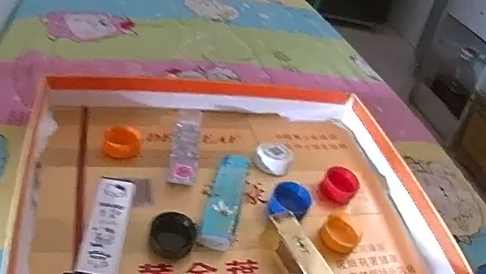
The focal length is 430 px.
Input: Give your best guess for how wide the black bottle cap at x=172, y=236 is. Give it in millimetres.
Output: 30 millimetres
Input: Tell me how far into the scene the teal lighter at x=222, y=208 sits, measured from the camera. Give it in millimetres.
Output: 288 millimetres
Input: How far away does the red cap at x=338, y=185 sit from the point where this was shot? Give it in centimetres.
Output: 33.7 centimetres
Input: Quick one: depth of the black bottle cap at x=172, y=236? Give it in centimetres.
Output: 27.5 centimetres
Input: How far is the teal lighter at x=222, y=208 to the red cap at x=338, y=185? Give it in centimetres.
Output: 11.3 centimetres
